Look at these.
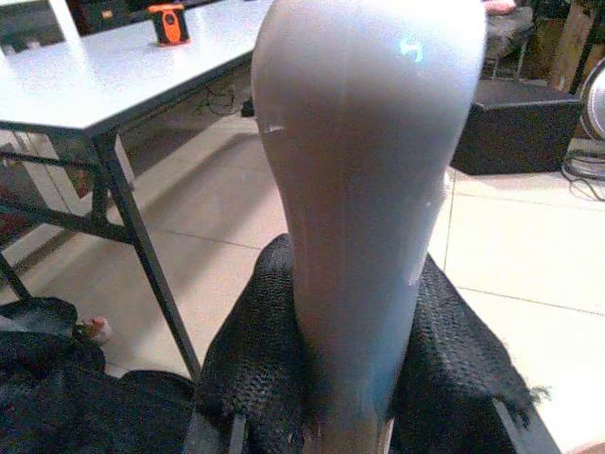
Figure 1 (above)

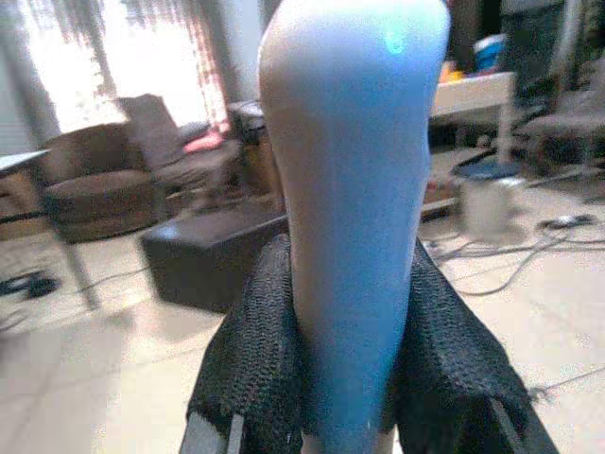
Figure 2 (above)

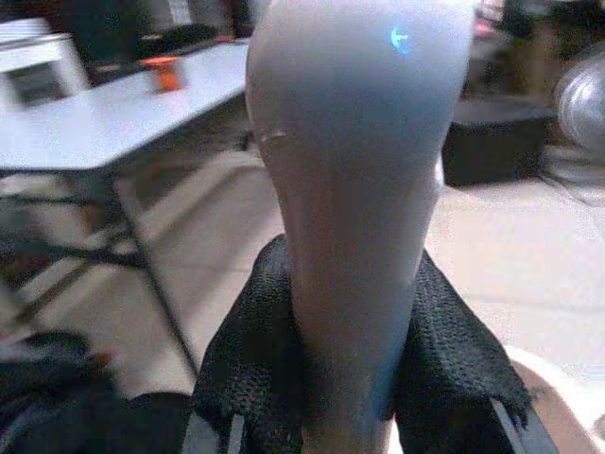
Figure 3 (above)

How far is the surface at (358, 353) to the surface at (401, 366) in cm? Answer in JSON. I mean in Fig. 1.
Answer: {"answer_cm": 1}
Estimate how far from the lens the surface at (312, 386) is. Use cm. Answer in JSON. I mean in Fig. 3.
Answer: {"answer_cm": 7}
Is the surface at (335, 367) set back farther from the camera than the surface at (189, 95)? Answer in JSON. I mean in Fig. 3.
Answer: {"answer": false}
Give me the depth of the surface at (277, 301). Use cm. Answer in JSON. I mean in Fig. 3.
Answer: {"answer_cm": 7}
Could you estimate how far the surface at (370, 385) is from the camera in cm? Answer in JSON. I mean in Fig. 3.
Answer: {"answer_cm": 6}
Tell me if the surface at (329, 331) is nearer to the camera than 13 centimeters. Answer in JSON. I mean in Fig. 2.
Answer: {"answer": true}
